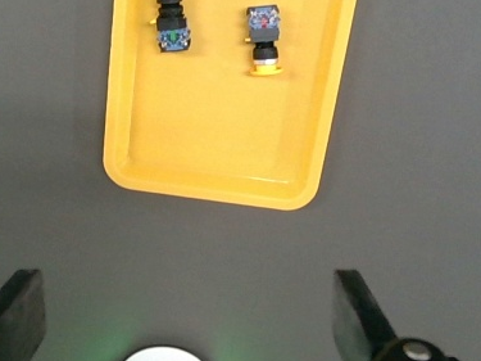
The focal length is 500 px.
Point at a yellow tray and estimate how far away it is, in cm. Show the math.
Location: (198, 129)
Endpoints: (112, 41), (341, 73)
Span in the image = √((341 − 112)² + (73 − 41)²) = 231 px
Physical span ≈ 26.3 cm
Distance from the camera = focal length × physical span ÷ span in the image = 500 × 26.3 ÷ 231 = 56.9 cm
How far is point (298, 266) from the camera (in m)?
0.666
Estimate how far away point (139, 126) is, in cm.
61.9
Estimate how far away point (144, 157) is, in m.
0.630
